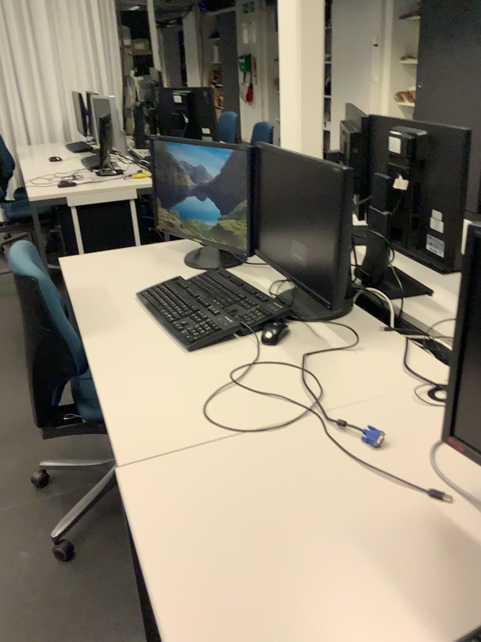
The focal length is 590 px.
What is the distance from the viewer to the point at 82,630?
5.41ft

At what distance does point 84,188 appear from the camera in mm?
3566

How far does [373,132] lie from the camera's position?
1840 mm

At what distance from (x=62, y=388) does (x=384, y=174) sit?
1.22 meters

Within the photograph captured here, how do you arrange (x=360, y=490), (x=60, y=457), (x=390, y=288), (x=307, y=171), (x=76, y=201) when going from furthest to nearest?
(x=76, y=201)
(x=60, y=457)
(x=390, y=288)
(x=307, y=171)
(x=360, y=490)

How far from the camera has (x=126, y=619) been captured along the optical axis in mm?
1674

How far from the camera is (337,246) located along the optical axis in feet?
4.67

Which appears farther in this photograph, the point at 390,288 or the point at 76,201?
the point at 76,201

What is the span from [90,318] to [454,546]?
1202mm

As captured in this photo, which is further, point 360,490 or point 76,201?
point 76,201

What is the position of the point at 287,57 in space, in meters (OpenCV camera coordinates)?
(0.27, -1.52, 3.36)

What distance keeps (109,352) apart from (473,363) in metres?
0.97

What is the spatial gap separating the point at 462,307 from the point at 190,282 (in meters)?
1.17

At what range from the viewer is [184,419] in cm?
126

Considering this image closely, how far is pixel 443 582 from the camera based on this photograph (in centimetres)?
85

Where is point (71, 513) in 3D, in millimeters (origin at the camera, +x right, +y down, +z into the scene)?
(-573, 650, 2010)

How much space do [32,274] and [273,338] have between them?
2.50ft

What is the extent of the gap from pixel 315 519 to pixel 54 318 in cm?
101

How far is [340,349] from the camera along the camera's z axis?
1.51 meters

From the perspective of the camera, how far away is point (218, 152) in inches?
79.9

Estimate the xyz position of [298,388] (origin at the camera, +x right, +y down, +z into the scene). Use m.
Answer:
(0.13, 0.15, 1.35)

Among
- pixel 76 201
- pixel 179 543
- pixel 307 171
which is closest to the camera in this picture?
pixel 179 543

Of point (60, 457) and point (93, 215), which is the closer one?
point (60, 457)
